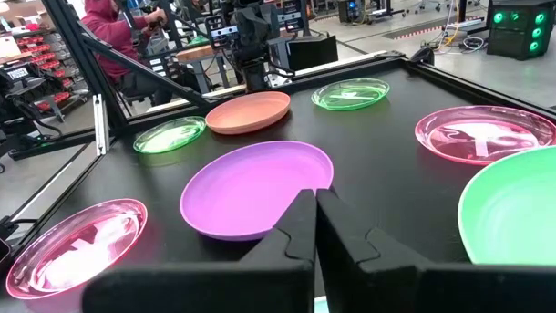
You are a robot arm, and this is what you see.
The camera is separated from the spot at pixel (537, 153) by 29 cm.
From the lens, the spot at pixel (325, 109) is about 60 cm away.
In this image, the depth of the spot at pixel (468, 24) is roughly 338 cm.
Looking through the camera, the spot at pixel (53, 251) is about 38 cm away.
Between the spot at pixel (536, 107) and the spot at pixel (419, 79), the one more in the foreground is the spot at pixel (536, 107).
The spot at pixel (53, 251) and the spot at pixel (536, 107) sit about 69 cm from each other.
